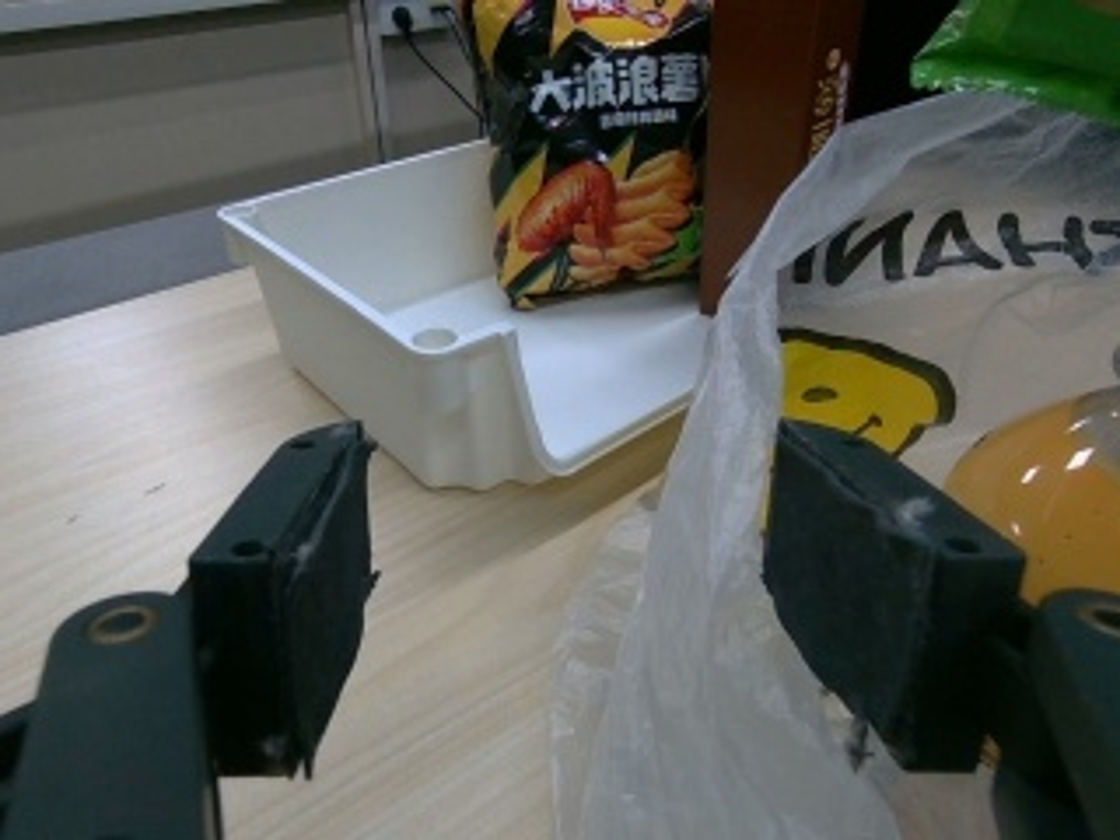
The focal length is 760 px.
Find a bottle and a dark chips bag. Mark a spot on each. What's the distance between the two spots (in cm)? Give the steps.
Bottle: at (1111, 481), depth ≈ 10.4 cm
Dark chips bag: at (589, 61), depth ≈ 37.3 cm
Offset in the image plane ≈ 19.0 cm
Depth offset = 37.3 - 10.4 = 26.9 cm
Total distance = √(offset in the image plane² + depth offset²) = √(19.0² + 26.9²) = 32.9 cm
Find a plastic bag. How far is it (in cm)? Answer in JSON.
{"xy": [957, 187], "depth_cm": 23.1}
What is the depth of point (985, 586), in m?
0.069
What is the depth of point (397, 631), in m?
0.257
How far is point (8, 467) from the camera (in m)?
0.337
